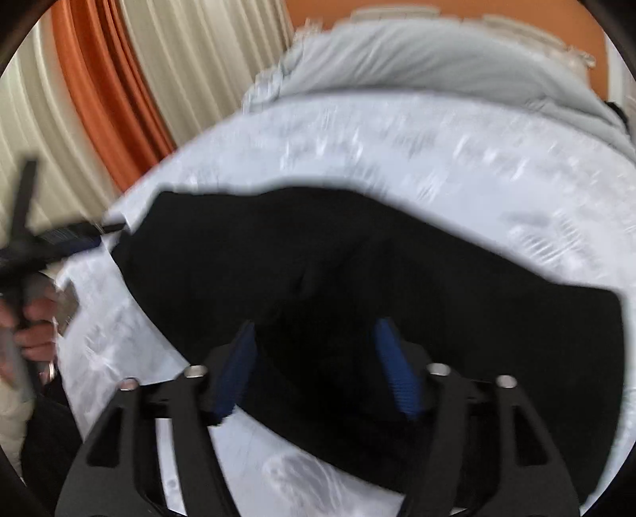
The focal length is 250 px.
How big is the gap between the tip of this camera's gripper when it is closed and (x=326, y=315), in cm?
4.6

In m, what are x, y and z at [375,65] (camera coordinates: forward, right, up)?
(0.585, 0.189, 0.617)

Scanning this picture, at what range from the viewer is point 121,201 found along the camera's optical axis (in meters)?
0.537

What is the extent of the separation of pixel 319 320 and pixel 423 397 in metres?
0.116

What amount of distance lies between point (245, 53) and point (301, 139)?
1600 mm

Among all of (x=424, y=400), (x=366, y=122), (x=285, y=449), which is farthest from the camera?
(x=366, y=122)

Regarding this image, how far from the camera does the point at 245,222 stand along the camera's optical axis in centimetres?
26.3

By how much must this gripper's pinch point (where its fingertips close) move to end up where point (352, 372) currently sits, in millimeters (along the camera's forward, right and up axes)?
(15, 22, -36)

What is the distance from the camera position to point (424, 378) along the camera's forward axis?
2.74 inches

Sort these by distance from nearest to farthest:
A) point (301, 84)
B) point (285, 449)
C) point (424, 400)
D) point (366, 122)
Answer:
point (424, 400) → point (285, 449) → point (366, 122) → point (301, 84)

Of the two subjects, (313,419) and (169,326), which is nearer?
(313,419)

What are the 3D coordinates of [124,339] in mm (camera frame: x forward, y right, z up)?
(211, -226, -95)

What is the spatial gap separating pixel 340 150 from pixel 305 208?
0.188m

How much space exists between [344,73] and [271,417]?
89.0 centimetres

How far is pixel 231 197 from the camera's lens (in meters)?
0.310

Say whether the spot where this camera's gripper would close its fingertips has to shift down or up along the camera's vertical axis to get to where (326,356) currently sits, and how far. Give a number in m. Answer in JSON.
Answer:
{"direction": "down", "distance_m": 0.029}

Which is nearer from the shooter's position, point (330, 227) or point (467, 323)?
point (467, 323)

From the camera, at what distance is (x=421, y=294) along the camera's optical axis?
6.50 inches

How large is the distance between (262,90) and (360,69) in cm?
37.9

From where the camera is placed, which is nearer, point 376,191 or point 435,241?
point 435,241

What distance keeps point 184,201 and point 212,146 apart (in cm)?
32.5

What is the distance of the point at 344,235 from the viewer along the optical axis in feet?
0.712

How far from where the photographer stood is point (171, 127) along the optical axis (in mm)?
1128

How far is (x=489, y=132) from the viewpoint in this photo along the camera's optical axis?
1.177 feet

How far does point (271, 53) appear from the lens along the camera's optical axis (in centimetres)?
145.8

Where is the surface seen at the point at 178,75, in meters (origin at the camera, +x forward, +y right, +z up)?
(0.991, -0.835, 1.109)

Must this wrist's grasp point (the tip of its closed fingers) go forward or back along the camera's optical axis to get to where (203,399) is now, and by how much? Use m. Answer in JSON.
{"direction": "back", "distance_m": 0.068}
